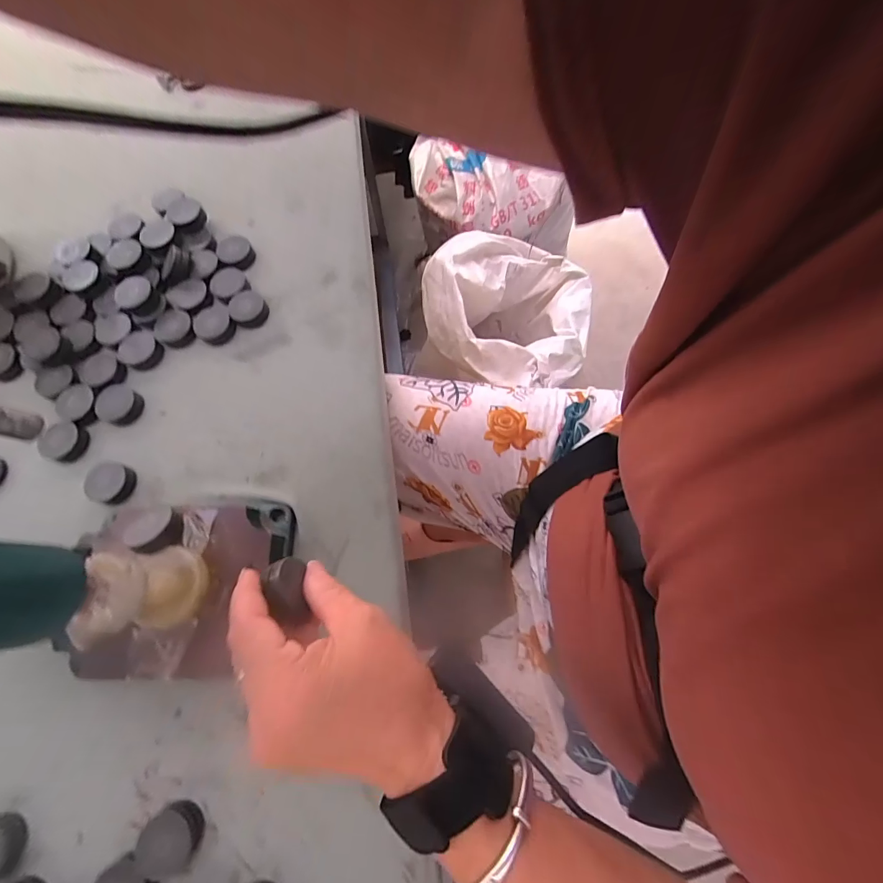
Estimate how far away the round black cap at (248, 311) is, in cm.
37.6
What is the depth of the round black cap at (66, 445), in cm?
33.9
